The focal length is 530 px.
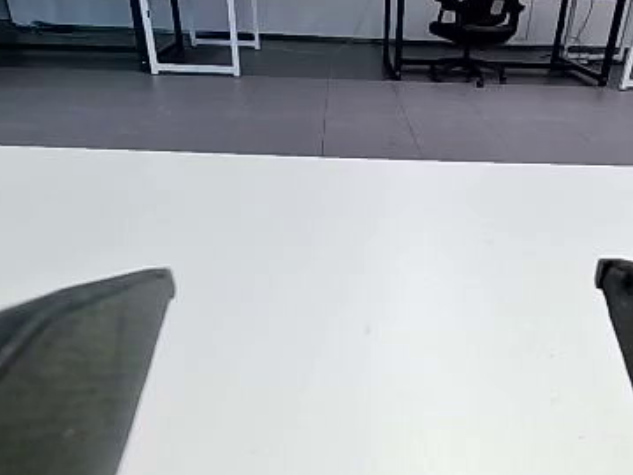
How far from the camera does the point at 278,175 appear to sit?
1.307 feet

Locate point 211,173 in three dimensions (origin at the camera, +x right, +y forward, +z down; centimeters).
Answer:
(-7.4, 40.4, -4.7)

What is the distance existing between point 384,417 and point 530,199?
0.750 ft

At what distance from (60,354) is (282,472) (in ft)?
0.437

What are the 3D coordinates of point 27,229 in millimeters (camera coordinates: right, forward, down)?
(-167, 347, -6)

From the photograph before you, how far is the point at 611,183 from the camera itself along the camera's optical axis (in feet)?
1.299

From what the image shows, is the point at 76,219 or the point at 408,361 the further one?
the point at 76,219

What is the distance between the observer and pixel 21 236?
341 mm

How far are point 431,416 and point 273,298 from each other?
0.102 metres

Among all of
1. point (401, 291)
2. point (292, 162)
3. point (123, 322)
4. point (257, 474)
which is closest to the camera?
point (123, 322)

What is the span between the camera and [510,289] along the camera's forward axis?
0.275 metres

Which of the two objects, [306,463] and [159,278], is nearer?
[159,278]

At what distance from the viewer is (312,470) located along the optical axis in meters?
0.190

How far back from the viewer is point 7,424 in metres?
0.064

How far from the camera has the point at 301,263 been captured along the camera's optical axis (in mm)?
298

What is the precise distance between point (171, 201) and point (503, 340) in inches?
9.21

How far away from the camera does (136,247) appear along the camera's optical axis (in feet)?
1.062

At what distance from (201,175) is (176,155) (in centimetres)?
4.2

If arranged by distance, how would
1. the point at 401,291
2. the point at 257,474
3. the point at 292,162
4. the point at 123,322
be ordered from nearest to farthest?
the point at 123,322
the point at 257,474
the point at 401,291
the point at 292,162

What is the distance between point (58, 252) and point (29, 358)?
0.276 m

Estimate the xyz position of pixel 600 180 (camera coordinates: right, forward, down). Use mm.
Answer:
(228, 399, -46)

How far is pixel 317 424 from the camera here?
0.204m

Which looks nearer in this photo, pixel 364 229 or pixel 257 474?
pixel 257 474
